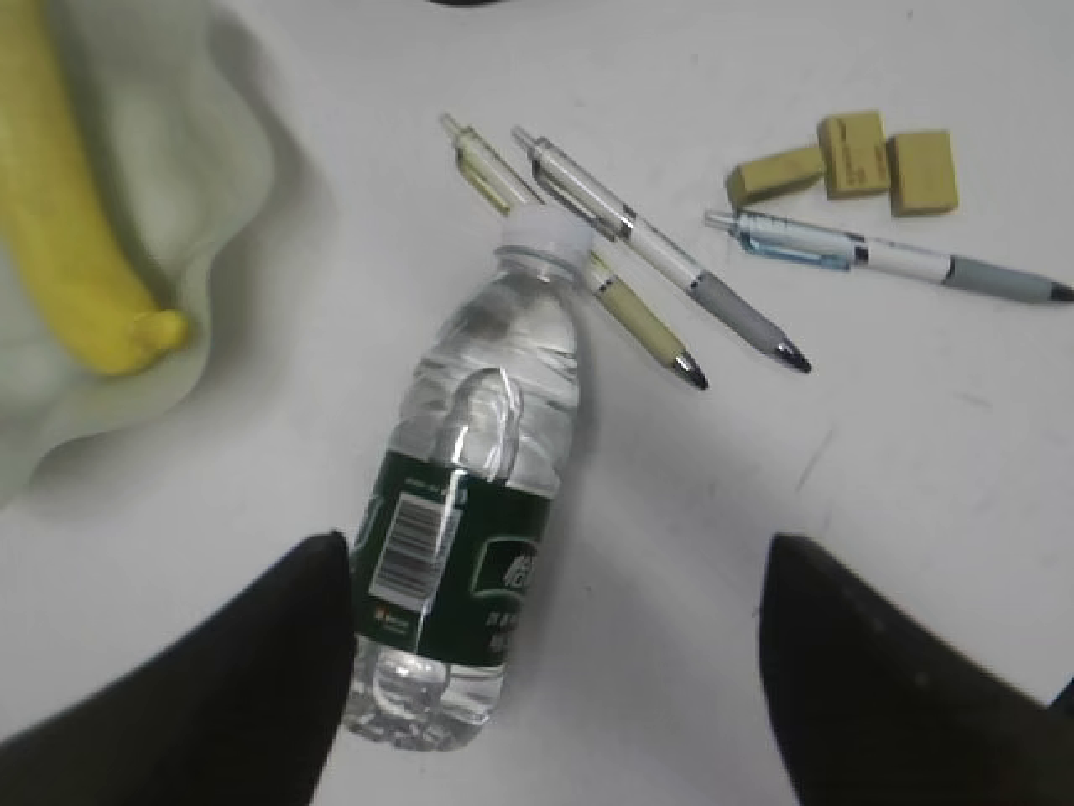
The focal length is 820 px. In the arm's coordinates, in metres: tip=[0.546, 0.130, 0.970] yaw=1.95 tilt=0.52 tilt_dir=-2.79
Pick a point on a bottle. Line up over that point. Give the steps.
Bottle: pixel (470, 536)
Where the gripper would land: (540, 551)
Gap right in the image ~ -0.021 m
Gap up in the image ~ 0.005 m
Image right, in the arm's axes = (cos(yaw), sin(yaw)) = (cos(1.95), sin(1.95)) = (-0.370, 0.929)
Image up, in the arm's axes = (-sin(yaw), cos(yaw)) = (-0.929, -0.370)
Move = gap right * image right + gap up * image up = -0.021 * (-0.370, 0.929) + 0.005 * (-0.929, -0.370) = (0.003, -0.021) m
Target = tip + move = (0.546, 0.130) + (0.003, -0.021) = (0.549, 0.109) m
Distance to move = sqrt(0.003**2 + (-0.021)**2) = 0.021 m
Lined up already (within 0.02 m)? 0.021 >= 0.02, so no
